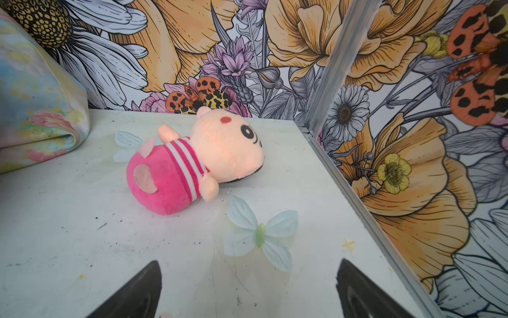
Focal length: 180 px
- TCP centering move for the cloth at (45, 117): 29.9 cm to the left, then 3.2 cm up
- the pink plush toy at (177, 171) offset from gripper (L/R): 7.9 cm to the left
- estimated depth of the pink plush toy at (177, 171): 20.2 cm
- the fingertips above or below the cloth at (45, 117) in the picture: below
